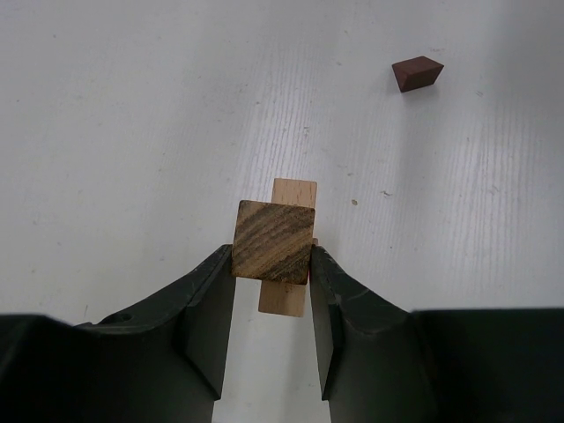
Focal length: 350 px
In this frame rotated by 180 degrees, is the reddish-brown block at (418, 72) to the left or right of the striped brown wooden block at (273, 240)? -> left
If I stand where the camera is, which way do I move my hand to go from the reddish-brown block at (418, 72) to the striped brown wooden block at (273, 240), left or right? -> left
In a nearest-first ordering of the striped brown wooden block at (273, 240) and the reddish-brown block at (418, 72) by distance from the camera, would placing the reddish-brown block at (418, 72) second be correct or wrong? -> correct
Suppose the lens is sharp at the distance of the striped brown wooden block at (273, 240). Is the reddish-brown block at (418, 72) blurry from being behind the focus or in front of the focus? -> behind the focus
